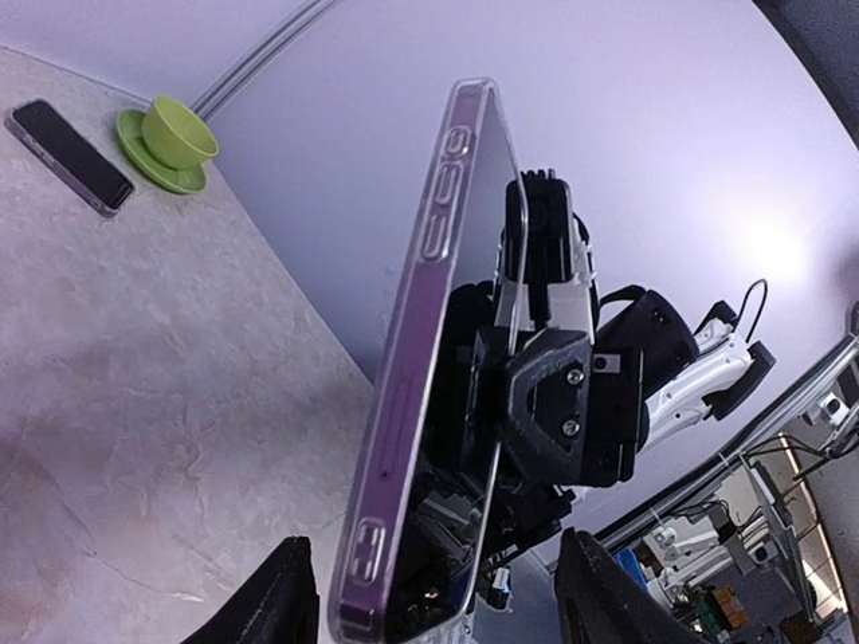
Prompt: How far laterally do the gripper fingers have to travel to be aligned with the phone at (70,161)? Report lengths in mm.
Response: 326 millimetres left, roughly.

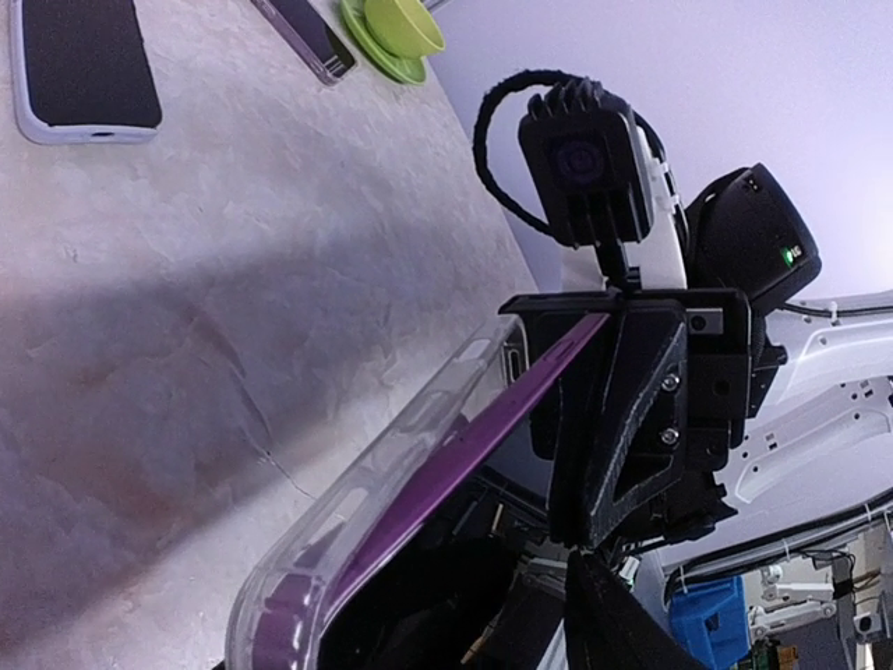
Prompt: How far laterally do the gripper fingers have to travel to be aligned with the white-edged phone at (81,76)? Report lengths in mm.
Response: 160 millimetres left, roughly.

